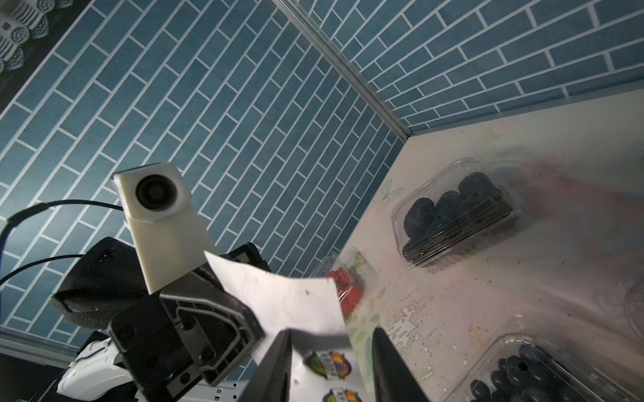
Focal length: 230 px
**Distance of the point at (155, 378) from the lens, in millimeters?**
132 millimeters

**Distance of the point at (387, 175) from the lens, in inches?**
30.7 inches

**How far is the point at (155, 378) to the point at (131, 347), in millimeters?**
22 millimeters

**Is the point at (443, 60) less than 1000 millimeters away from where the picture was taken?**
yes

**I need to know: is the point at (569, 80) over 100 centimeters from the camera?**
no

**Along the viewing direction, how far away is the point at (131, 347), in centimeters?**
12.7 centimeters

